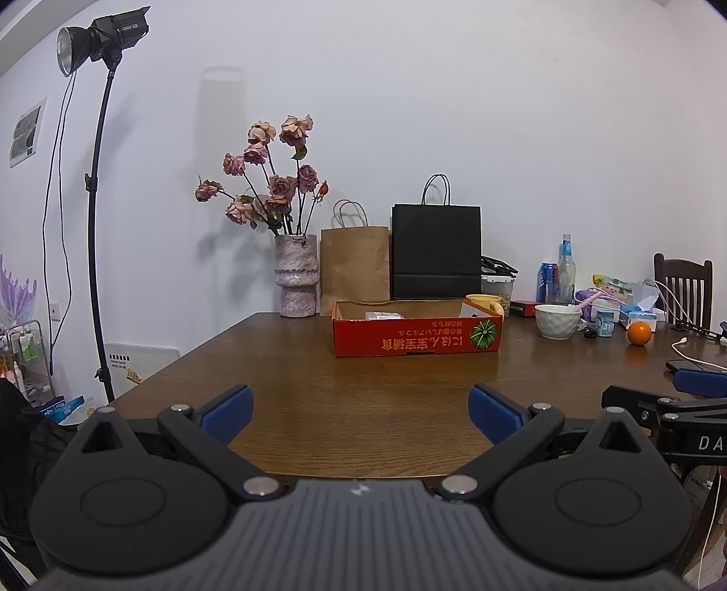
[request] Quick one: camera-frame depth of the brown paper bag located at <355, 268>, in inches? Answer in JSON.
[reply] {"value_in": 39.1}
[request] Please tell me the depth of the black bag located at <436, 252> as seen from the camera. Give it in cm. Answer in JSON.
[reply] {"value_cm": 93.1}
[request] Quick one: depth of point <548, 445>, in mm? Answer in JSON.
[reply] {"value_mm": 79}
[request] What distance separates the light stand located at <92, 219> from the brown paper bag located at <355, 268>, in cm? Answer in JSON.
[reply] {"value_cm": 81.6}
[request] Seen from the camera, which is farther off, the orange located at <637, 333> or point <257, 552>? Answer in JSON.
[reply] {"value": "orange located at <637, 333>"}
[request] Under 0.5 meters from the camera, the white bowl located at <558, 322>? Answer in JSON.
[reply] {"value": false}
